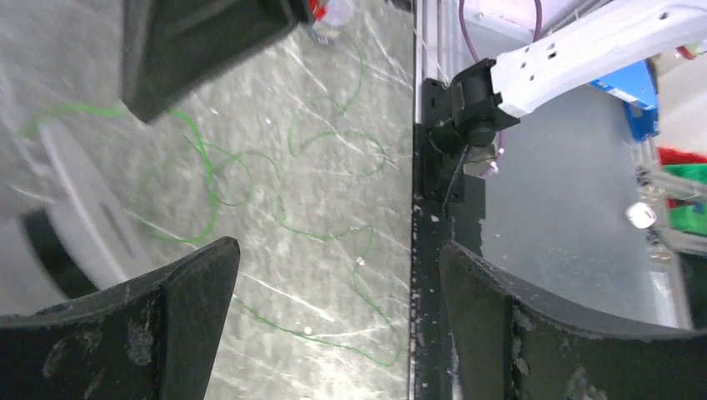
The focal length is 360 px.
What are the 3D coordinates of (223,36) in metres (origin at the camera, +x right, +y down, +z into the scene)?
(-0.055, -0.071, 0.153)

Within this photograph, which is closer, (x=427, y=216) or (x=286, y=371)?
(x=286, y=371)

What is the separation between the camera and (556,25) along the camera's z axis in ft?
2.19

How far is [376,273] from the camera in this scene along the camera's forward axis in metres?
0.47

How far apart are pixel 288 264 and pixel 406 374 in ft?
0.67

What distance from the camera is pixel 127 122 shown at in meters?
0.41

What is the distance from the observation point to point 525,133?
0.63m

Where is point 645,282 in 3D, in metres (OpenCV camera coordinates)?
(0.531, 0.145, 0.645)

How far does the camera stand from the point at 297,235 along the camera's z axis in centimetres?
44.6

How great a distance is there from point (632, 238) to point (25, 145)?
0.92 meters

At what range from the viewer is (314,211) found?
0.46 metres

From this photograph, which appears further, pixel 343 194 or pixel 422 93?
pixel 422 93

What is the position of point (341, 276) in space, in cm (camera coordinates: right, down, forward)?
(-1.4, 9.3, 45.3)

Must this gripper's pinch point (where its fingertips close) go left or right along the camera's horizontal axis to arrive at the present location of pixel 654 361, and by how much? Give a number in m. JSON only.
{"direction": "right", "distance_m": 0.046}

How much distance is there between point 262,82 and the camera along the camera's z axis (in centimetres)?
48.0

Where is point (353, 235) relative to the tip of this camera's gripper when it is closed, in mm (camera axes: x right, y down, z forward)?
(8, 26, 323)

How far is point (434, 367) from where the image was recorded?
18.27 inches

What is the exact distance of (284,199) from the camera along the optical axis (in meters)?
0.45

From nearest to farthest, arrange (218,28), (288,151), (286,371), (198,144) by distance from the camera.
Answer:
1. (218,28)
2. (286,371)
3. (198,144)
4. (288,151)

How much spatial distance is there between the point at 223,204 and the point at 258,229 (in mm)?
50

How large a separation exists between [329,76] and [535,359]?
50.2cm

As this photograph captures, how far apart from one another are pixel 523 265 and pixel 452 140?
0.23m

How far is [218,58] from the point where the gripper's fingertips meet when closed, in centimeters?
9.6

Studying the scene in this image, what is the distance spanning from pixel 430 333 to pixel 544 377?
1.427ft

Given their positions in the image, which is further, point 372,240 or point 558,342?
point 372,240

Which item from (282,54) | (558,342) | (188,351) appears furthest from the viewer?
(282,54)

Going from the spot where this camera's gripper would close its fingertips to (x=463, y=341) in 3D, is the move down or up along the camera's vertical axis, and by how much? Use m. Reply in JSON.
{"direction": "down", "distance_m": 0.027}
